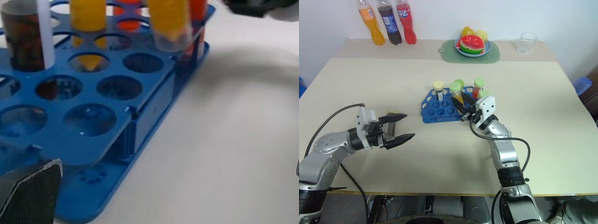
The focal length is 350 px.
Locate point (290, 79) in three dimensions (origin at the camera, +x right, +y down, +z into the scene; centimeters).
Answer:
(13.4, -3.1, 33.2)

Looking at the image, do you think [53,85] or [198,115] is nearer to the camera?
[53,85]

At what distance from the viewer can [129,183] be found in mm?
217

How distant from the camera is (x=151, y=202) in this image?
8.12 inches

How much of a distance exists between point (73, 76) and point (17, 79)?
34 mm

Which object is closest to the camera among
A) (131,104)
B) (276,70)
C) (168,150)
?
(131,104)

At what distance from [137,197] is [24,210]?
14.0 cm

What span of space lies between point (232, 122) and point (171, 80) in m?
0.060

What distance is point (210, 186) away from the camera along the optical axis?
218mm

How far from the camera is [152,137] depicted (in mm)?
254

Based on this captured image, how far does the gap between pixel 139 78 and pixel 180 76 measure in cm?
8.1

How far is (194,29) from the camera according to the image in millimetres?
295

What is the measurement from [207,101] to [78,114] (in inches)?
5.13

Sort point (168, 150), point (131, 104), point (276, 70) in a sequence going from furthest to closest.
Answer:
point (276, 70), point (168, 150), point (131, 104)

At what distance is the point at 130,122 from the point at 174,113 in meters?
0.083

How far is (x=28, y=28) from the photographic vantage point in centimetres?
21.0

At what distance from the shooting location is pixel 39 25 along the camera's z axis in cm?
21.3

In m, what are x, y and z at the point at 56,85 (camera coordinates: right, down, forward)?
(-0.060, -0.016, 0.226)

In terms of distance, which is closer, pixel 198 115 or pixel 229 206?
pixel 229 206

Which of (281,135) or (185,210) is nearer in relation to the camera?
(185,210)

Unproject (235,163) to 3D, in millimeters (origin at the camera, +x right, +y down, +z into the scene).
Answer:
(59, 36, 237)

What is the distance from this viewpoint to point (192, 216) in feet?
0.653

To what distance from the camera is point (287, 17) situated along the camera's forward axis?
0.256 metres
